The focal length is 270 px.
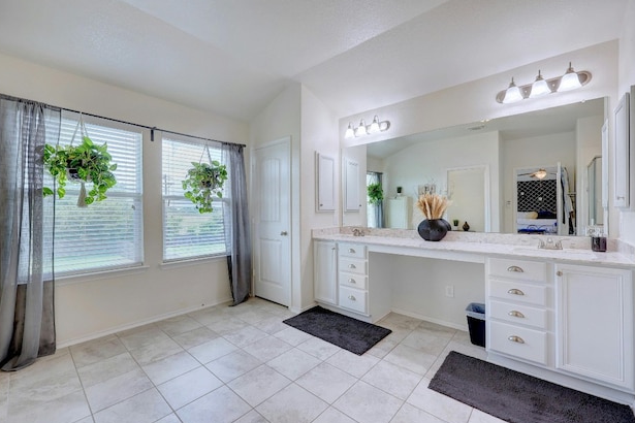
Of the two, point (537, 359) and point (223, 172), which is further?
point (223, 172)

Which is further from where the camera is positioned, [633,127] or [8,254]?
[8,254]

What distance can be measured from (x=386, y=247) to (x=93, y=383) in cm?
255

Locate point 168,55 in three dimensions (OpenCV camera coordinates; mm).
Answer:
(-1377, -1447, 2473)

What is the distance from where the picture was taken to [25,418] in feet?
5.09

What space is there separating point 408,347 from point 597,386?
1176mm

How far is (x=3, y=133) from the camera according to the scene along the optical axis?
207cm

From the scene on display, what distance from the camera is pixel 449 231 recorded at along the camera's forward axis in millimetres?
2751

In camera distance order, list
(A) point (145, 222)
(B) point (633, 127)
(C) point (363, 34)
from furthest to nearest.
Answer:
(A) point (145, 222), (C) point (363, 34), (B) point (633, 127)

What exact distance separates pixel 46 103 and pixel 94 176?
742 millimetres

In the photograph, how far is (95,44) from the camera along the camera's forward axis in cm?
222

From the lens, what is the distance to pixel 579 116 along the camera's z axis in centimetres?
215

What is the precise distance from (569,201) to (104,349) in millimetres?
4133

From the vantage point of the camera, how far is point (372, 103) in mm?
3231

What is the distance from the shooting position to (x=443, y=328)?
2.73 meters

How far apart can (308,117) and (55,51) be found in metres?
2.28

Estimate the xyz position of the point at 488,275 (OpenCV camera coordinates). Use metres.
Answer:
(1.32, 0.50, 2.07)

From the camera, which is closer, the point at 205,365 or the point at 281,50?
the point at 205,365

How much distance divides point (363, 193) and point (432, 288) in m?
1.36

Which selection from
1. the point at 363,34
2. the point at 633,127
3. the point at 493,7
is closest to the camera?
the point at 633,127

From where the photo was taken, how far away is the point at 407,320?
294cm

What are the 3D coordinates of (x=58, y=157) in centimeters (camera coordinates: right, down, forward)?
(-214, -45, 219)

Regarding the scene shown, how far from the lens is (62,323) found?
2360 mm
